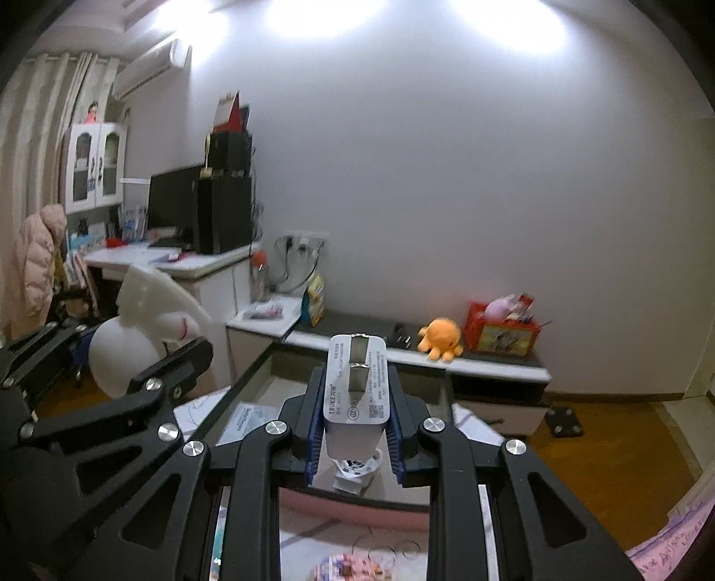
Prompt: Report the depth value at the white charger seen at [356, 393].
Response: Depth: 3.6 in.

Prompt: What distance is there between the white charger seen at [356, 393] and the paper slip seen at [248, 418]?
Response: Around 10.3 in, point to point.

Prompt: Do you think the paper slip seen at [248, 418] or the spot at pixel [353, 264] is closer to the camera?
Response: Going with the paper slip seen at [248, 418].

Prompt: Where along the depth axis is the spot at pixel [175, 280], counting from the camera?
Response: Somewhere near 37.4 in.

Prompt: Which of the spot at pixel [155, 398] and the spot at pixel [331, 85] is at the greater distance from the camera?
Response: The spot at pixel [331, 85] is more distant.

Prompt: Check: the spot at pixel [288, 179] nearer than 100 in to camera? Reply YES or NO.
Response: YES

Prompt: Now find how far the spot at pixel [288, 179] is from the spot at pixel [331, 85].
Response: The distance is about 21.6 in.

